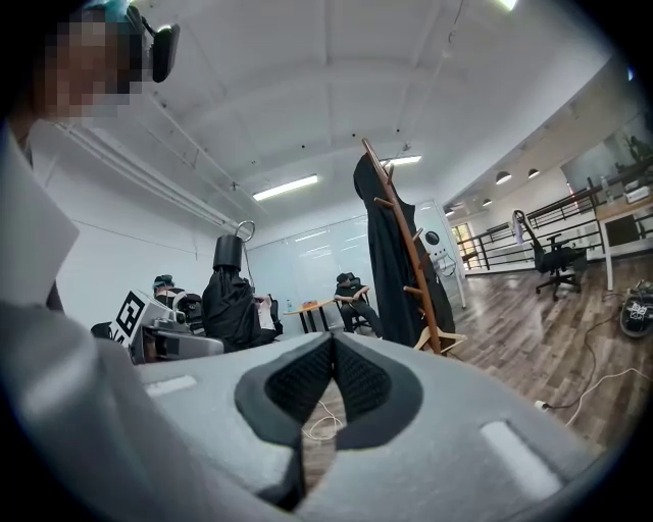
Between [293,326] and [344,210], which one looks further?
[344,210]

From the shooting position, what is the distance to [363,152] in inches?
125.96

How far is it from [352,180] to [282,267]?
9.612ft

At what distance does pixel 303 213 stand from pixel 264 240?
1205 millimetres

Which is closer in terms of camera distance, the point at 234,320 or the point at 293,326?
the point at 234,320

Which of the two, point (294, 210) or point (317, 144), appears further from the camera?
point (294, 210)

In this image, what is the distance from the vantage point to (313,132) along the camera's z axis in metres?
2.491

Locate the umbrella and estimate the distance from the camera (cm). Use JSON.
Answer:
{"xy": [230, 300], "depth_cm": 17.7}

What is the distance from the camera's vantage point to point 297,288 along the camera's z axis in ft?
11.602

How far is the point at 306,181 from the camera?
2671 millimetres

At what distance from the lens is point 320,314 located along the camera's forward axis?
306.3cm

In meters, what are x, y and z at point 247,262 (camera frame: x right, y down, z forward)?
(-2.049, 0.092, 3.682)

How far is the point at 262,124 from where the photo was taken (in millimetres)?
2042

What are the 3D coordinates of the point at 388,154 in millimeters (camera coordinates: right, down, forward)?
(1474, -2557, 3220)

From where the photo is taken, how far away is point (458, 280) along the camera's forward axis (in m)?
2.035

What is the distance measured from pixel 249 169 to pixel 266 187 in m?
0.604

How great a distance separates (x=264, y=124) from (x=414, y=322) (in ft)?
10.884

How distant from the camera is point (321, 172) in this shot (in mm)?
3541
